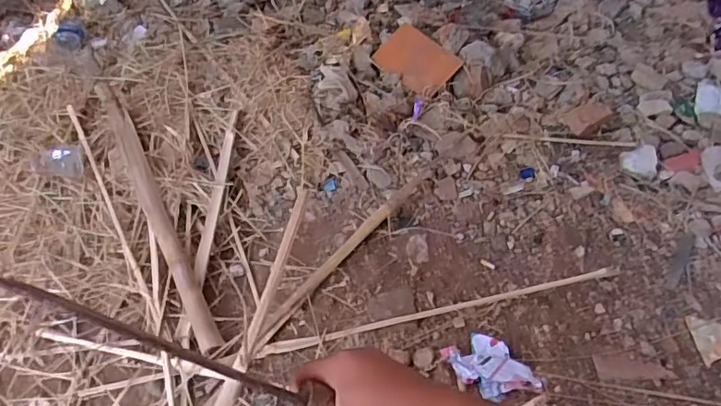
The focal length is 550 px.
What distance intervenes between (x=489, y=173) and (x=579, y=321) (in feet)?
1.116

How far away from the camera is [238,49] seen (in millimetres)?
1348

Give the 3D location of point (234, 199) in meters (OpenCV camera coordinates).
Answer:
(-0.248, -0.006, 1.087)

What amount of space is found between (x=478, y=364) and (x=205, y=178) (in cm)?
63.9

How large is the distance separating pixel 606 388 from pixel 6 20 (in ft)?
5.968

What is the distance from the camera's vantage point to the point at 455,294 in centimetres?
92.3

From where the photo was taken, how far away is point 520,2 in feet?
4.864

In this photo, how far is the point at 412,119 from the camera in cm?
118.0

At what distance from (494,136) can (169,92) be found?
74.0cm

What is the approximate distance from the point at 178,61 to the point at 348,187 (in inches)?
22.72

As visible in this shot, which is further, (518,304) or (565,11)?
(565,11)

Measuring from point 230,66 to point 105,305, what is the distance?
24.80 inches

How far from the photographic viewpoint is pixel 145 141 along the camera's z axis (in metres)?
1.178

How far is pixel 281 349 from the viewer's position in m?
0.873

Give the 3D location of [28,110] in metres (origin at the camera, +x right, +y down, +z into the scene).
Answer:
(-0.766, -0.213, 1.272)

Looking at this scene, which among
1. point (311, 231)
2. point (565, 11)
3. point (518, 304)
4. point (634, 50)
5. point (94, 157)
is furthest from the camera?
point (565, 11)

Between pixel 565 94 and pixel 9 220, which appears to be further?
pixel 565 94

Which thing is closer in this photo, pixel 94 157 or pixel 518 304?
pixel 518 304

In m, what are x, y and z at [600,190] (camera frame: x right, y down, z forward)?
(0.459, -0.024, 1.056)

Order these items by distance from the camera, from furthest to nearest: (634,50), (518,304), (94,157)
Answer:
(634,50)
(94,157)
(518,304)

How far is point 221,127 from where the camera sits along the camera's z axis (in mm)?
1206

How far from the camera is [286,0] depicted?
1.545 meters

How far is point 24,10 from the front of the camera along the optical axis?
5.423ft
